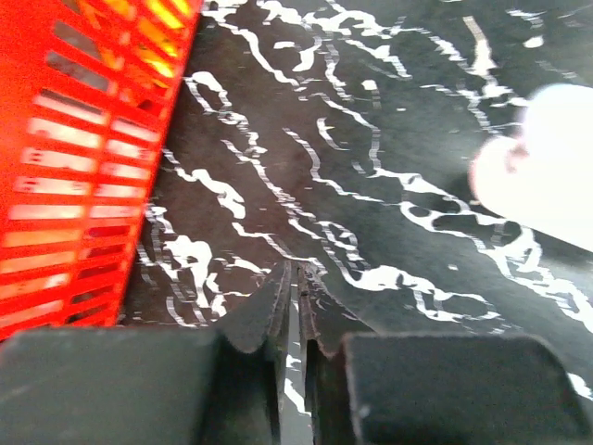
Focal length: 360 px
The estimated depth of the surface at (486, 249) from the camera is 20.6 cm.
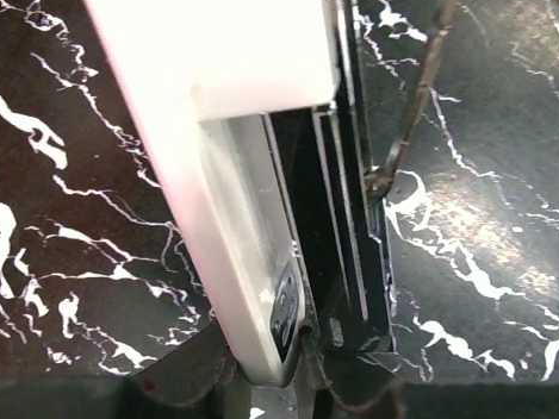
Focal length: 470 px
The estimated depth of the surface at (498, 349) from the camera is 22.9 cm.
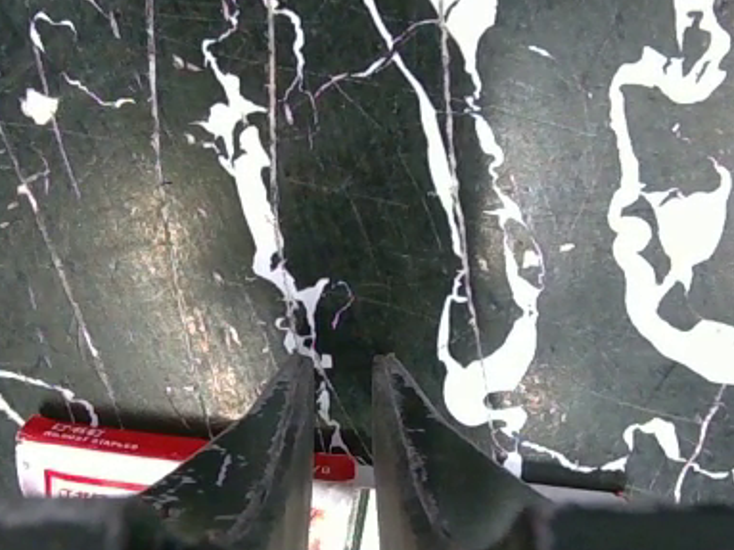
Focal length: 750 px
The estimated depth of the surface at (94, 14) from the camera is 13.5 cm.
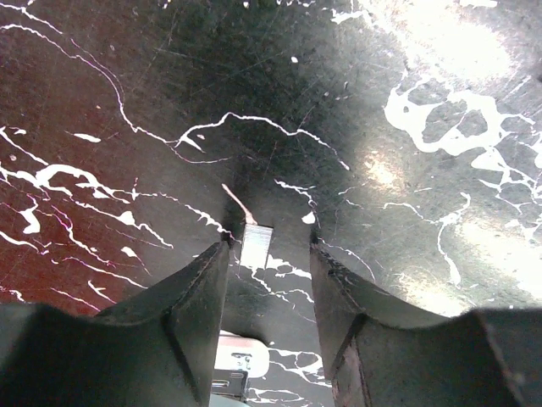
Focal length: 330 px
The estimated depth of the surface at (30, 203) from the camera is 15.1 cm.
